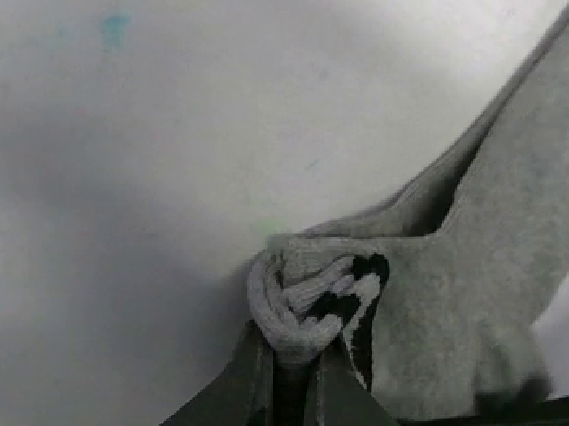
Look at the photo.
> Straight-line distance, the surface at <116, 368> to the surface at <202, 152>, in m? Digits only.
0.05
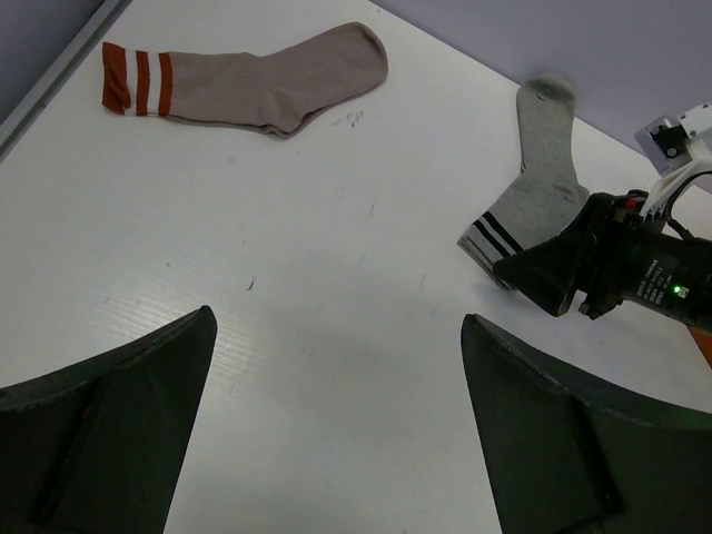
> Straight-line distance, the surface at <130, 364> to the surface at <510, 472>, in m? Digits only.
0.09
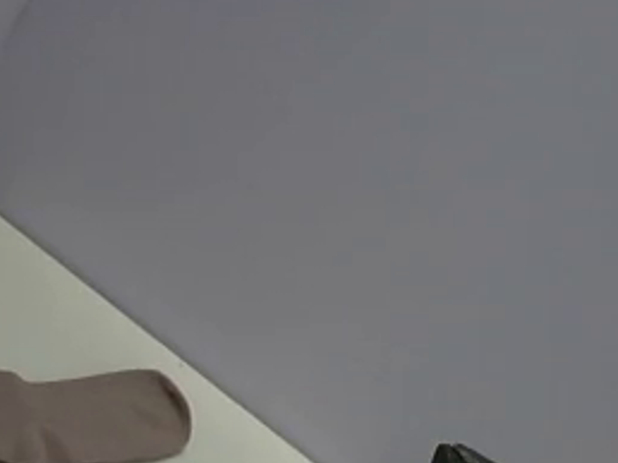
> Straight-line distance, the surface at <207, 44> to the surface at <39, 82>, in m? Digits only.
0.15
